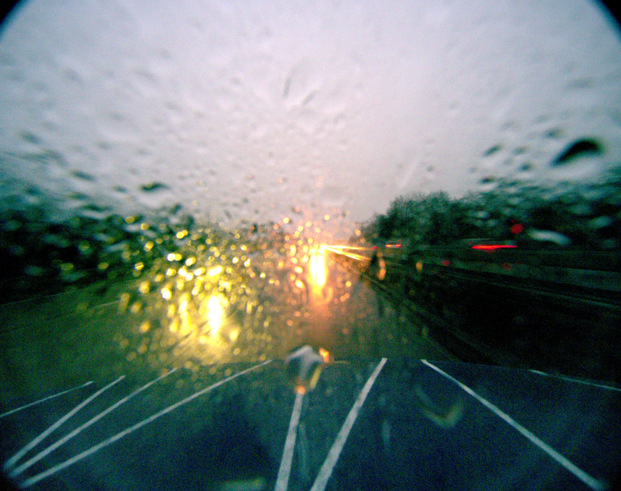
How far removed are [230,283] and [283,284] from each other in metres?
2.37

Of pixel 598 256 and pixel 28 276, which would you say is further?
pixel 598 256

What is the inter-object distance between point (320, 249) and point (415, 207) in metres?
29.4

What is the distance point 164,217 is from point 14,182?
12556 mm

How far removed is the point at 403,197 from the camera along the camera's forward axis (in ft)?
250

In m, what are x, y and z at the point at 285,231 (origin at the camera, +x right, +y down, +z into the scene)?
(-8.71, -4.71, 78.84)

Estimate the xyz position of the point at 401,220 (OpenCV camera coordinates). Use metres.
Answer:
(23.89, -6.42, 58.54)

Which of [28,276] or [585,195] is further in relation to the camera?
[585,195]

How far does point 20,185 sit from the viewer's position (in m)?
10.5

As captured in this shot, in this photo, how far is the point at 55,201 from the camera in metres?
11.5

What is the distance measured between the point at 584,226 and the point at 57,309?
48200 mm

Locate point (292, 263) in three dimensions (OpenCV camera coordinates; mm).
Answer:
(-1656, 1627, 20212)

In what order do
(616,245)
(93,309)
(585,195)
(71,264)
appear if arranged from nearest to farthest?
(93,309)
(71,264)
(616,245)
(585,195)

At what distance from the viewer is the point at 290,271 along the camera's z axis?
1390 cm

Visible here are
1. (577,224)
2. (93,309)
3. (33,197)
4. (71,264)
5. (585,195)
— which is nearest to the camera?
(93,309)

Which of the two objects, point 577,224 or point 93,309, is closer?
point 93,309

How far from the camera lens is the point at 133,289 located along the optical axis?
9.45 meters

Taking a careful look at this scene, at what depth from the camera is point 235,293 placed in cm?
811

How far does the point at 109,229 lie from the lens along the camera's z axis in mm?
15817

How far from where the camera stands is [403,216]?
57.3 metres

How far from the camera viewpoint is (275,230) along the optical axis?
7222 centimetres

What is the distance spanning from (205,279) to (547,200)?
46.9 meters

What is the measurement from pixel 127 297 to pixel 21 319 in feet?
7.85
